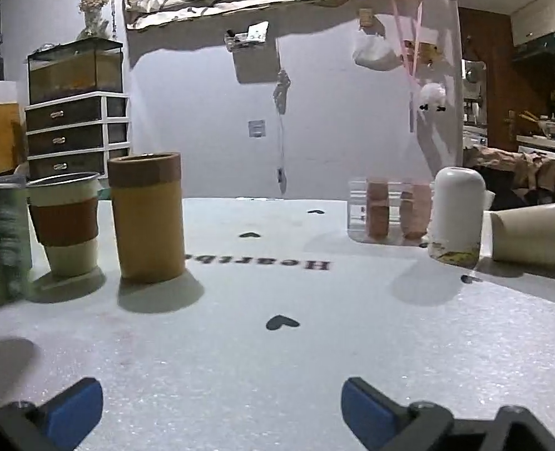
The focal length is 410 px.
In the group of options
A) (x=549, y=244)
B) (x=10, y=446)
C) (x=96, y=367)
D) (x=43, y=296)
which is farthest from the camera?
(x=549, y=244)

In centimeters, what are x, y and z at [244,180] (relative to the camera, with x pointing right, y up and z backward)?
(-10.8, 15.3, -139.2)

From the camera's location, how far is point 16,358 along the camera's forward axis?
9.39 inches

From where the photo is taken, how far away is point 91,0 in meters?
1.202

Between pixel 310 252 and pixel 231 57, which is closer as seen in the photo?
pixel 310 252

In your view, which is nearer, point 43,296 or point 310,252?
point 43,296

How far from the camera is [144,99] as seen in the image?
54.28 inches

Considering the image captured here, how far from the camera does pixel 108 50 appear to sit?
1.259 meters

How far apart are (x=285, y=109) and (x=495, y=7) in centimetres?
262.1

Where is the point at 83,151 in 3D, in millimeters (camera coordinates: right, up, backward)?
(-618, 256, -1227)

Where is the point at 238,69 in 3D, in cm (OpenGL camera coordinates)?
(-11.7, 51.8, -130.1)

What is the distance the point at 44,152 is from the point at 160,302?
1185 mm

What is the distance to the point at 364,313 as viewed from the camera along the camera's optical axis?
318 millimetres

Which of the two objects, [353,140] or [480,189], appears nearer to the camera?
[480,189]

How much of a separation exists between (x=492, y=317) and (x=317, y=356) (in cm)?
16.2

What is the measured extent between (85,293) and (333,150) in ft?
3.508

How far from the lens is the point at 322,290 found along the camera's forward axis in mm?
364

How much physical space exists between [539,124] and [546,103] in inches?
20.77

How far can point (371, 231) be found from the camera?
0.511 m

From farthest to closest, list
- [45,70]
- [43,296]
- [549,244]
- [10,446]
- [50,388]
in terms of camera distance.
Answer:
[45,70]
[549,244]
[43,296]
[50,388]
[10,446]

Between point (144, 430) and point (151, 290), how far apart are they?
0.193 metres

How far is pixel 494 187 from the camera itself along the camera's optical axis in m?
1.292

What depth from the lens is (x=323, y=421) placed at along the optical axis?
0.195 m
